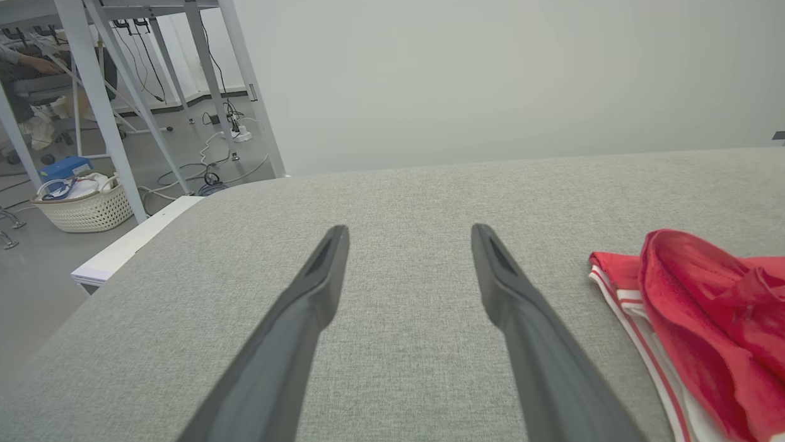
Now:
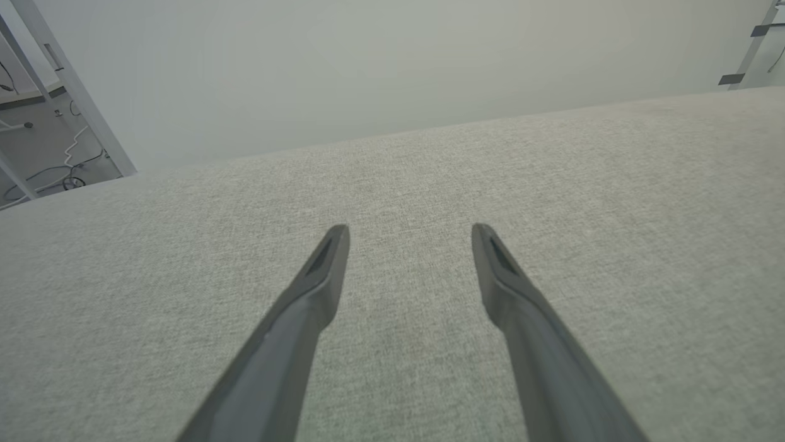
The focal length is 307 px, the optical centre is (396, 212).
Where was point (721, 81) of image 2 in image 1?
[775, 137]
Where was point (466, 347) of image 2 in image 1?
[518, 259]
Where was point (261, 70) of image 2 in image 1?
[383, 111]
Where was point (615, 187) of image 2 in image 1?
[616, 204]
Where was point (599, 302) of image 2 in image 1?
[586, 251]
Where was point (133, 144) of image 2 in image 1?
[287, 154]
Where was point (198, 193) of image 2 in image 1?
[368, 187]
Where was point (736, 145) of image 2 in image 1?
[717, 187]
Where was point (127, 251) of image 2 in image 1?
[343, 211]
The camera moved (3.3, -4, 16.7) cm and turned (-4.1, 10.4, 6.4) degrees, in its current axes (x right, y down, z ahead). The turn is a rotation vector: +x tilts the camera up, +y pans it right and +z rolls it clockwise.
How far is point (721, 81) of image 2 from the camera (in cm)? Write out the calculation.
In image 1: (775, 137)
Lens distortion: too large to triangulate
Depth ≈ 60.5 cm
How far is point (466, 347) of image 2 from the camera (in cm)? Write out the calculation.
In image 1: (518, 259)
Lens distortion: small
Without the rotation = (518, 259) rotated by (4.1, -10.4, -6.4) degrees = (460, 225)
Parallax in y = 225 - 347 = -122 px
Pixels from centre = 225 - 212 = 13 px
Depth = (focal length × move down - pixels from centre × move ahead) / parallax = (307 × (-4) - 13 × 16.7) / (-122) = (-1228 - 217.1) / (-122) = -1445.1 / (-122) = 11.8 cm
